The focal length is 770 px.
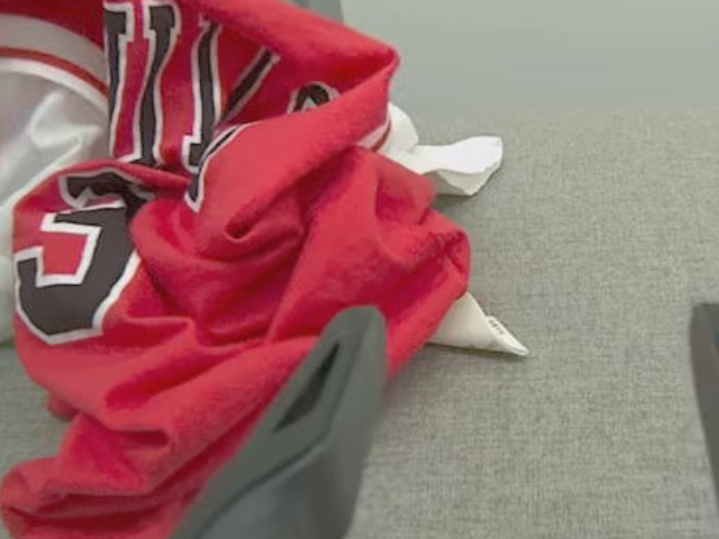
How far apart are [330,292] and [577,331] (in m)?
0.089

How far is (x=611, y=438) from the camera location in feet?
0.709

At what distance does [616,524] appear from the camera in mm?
195

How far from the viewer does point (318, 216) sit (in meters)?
0.228

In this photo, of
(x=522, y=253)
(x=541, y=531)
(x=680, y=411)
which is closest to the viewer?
(x=541, y=531)

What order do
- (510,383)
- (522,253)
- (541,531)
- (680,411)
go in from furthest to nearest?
1. (522,253)
2. (510,383)
3. (680,411)
4. (541,531)

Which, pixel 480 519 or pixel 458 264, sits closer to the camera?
pixel 480 519

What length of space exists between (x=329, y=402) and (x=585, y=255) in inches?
8.56

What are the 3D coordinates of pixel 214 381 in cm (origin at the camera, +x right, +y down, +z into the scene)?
(-3.5, 2.8, 20.3)

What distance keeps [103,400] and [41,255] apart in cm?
5.6

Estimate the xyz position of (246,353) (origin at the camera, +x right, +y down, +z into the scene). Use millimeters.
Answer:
(-29, 22, 212)

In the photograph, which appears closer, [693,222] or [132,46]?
[132,46]

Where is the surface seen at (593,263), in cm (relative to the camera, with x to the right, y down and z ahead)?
(8.9, -0.2, 28.5)

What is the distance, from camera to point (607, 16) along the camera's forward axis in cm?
67.5

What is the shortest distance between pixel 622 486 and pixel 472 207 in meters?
0.156

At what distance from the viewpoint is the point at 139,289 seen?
227 mm

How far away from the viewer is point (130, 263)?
23.1 centimetres

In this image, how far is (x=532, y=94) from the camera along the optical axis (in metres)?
0.732

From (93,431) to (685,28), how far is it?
2.104 ft

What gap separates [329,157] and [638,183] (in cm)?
16.4

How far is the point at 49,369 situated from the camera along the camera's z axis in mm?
225

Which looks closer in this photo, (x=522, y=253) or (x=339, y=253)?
(x=339, y=253)

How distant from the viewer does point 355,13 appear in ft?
2.356
